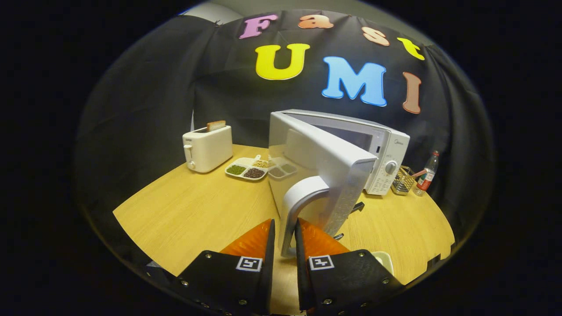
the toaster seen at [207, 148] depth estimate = 46.2 centimeters
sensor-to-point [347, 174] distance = 9.9 centimeters
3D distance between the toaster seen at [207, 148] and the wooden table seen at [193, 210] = 26.1 centimeters
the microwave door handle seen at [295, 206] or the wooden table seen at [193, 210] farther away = the wooden table
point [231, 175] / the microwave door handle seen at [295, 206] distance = 43.4 centimeters
